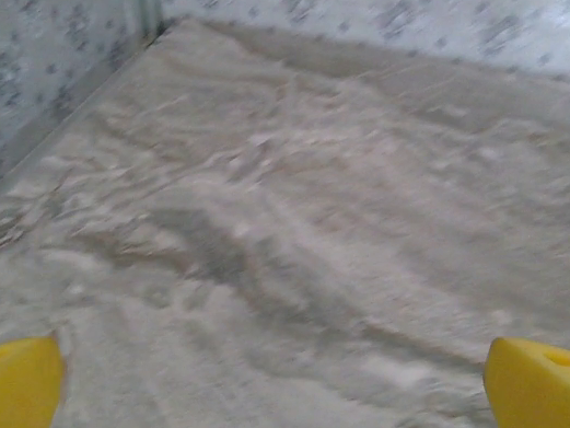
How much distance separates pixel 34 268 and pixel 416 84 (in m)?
0.400

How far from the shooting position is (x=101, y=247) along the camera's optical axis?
288 millimetres

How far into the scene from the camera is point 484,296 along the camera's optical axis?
285 millimetres

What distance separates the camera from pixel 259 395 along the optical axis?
231 mm

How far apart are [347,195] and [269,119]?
0.380ft

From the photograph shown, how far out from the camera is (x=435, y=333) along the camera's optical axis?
264 millimetres

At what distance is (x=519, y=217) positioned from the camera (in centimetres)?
33.8

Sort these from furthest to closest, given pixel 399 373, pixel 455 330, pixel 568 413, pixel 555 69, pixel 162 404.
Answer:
pixel 555 69
pixel 455 330
pixel 399 373
pixel 162 404
pixel 568 413

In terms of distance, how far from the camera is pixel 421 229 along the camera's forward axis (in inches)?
12.63

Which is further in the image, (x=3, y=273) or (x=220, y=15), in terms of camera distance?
(x=220, y=15)

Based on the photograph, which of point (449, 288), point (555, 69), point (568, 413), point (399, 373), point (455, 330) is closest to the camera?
point (568, 413)

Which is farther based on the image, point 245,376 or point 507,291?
point 507,291

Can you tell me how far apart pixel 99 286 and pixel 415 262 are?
0.689 feet

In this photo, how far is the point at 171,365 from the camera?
23.8 cm

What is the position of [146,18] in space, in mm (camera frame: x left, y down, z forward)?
(182, -256, 543)

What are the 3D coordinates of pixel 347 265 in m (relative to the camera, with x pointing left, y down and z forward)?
(-0.042, 0.035, 0.294)

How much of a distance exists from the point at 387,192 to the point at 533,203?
4.63 inches

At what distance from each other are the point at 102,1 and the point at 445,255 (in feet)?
1.482

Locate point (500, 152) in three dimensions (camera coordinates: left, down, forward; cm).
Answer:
(-19.4, -5.5, 39.2)

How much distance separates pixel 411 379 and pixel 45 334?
0.691 ft

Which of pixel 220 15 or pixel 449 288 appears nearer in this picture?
pixel 449 288

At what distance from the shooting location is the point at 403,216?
32.9 centimetres

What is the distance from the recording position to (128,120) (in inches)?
15.25
